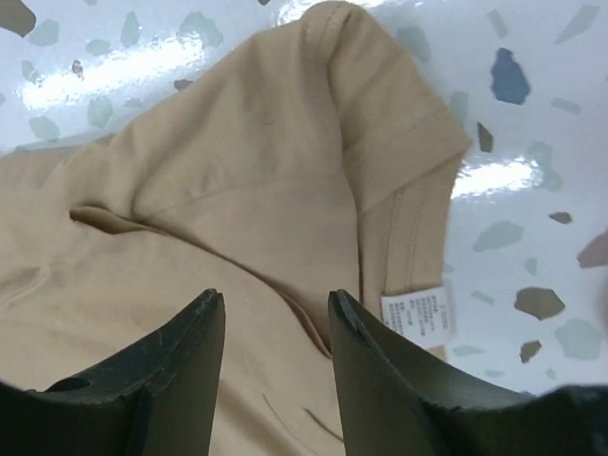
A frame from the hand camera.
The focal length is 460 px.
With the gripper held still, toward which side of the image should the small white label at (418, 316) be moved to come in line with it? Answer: left
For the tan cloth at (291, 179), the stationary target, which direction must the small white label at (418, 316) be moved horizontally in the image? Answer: left
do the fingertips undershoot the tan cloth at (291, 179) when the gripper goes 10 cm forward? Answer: no
